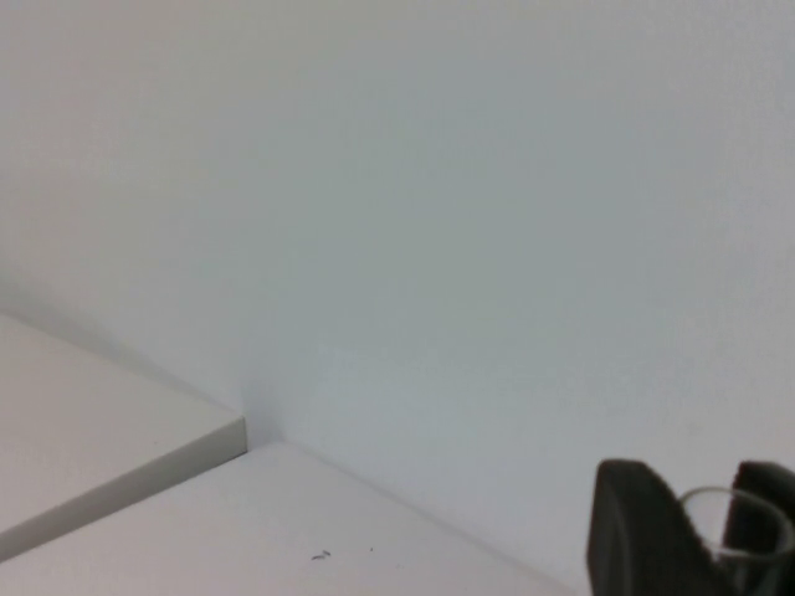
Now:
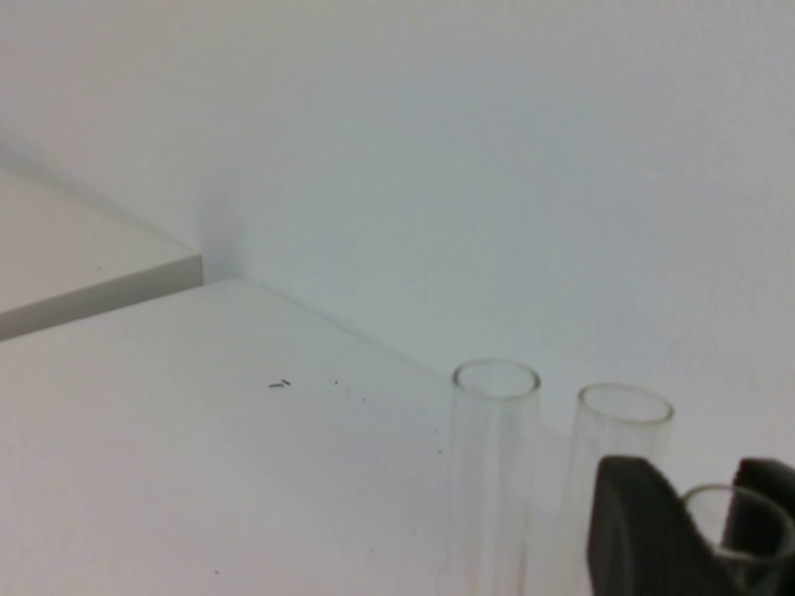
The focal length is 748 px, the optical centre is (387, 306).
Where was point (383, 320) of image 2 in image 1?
[411, 490]
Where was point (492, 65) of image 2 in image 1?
[483, 283]
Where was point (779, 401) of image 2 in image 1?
hidden
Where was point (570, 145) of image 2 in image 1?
[556, 350]
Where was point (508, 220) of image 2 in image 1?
[512, 408]
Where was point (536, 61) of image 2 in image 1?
[519, 282]
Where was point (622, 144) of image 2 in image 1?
[600, 352]
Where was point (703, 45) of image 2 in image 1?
[654, 278]
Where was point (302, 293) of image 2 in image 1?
[338, 463]
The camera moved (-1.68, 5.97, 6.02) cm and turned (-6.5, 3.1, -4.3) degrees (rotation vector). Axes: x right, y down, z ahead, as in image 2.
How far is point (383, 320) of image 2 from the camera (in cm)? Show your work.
Match in image 1: (411, 490)
Lens distortion: small
Corrected for the turn = (411, 490) rotated by (6.5, -3.1, 4.3) degrees = (360, 402)
Shift in y = 402 - 320 = 82 px
Pixels from centre = 402 - 306 = 96 px
Depth = (focal length · move down - pixels from centre · move ahead) / shift = (748 · 5.97 - 96 · 6.02) / 82 = (4465.56 - 577.92) / 82 = 3887.64 / 82 = 47.4 cm
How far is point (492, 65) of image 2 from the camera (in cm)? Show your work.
Match in image 1: (483, 283)
Lens distortion: small
Corrected for the turn = (483, 283) rotated by (6.5, -3.1, 4.3) degrees = (447, 204)
Shift in y = 204 - 65 = 139 px
Pixels from centre = 204 - 306 = -102 px
Depth = (focal length · move down - pixels from centre · move ahead) / shift = (748 · 5.97 - (-102) · 6.02) / 139 = (4465.56 - (-614.04)) / 139 = 5079.6 / 139 = 36.5 cm
